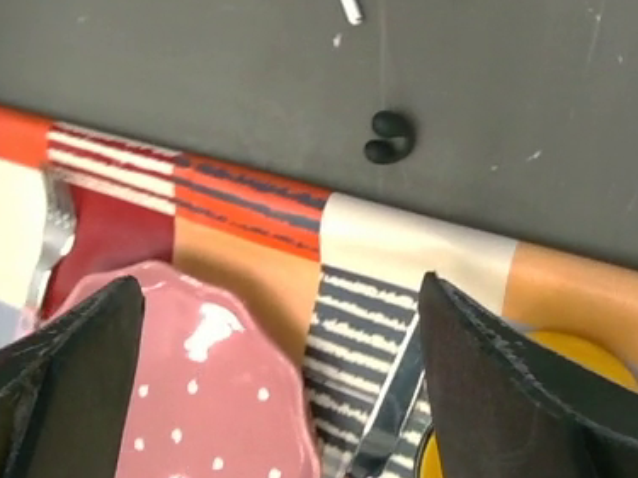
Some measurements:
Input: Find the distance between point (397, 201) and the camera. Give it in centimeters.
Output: 33.5 cm
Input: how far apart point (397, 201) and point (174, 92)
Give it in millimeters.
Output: 145 mm
